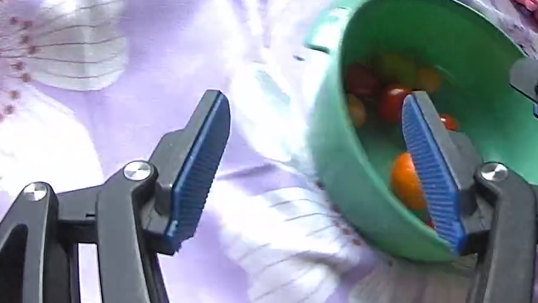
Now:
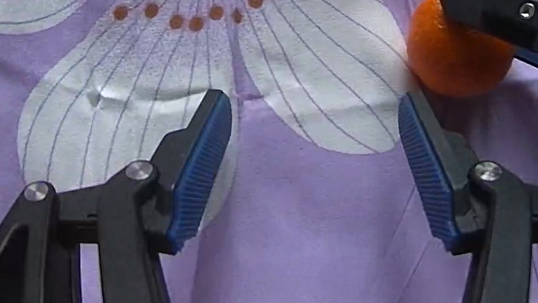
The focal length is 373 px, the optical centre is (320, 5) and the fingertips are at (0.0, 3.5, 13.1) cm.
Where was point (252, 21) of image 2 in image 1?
out of view
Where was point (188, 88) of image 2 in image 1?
out of view
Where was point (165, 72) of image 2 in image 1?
out of view
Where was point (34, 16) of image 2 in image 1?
out of view
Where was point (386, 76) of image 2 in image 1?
[75, 171]
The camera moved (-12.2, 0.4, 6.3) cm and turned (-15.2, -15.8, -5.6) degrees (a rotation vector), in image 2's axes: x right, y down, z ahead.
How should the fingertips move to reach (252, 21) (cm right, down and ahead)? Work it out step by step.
Match in image 1: out of view, so can't triangulate
Depth ~ 14.9 cm
Right of the camera = (x - centre x) * depth / focal length = (252 - 320) * 14.9 / 373 = -2.7 cm
Down from the camera = (y - centre y) * depth / focal length = (21 - 5) * 14.9 / 373 = 0.6 cm
From the fingertips = (right, down, depth) - fingertips = (-2.7, 0.6, 14.9) - (0.0, 3.5, 13.1) = (-2.7, -2.9, 1.8) cm
If I closed now, would that point be between the fingertips? no
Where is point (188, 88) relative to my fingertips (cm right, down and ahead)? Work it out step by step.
Match in image 1: out of view, so can't triangulate
Depth ~ 13.2 cm
Right of the camera ~ -5.0 cm
Down from the camera ~ 3.1 cm
From the fingertips = (right, down, depth) - fingertips = (-5.0, 3.1, 13.2) - (0.0, 3.5, 13.1) = (-5.0, -0.4, 0.1) cm
If I closed now, would that point be between the fingertips? maybe
